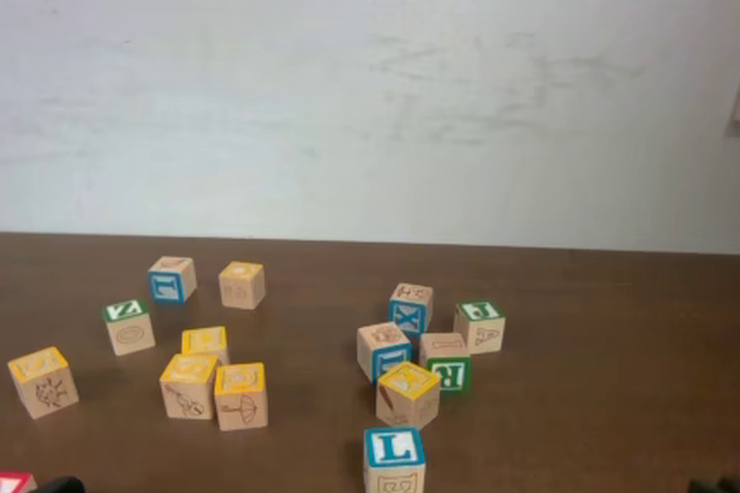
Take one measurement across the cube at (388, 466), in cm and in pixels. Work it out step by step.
True span ≈ 3.2 cm
Edge pixels: (364, 466), (424, 466)
Apparent span = 424 - 364 = 60 px
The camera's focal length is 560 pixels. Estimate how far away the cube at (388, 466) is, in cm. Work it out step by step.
Distance from the camera = focal length * true span / apparent span = 560 * 3.2 / 60 = 29.9 cm
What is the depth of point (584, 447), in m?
0.347
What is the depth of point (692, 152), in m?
0.561
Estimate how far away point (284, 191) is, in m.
0.604
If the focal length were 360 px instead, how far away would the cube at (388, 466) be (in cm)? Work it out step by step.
Distance from the camera = focal length * true span / apparent span = 360 * 3.2 / 60 = 19.2 cm
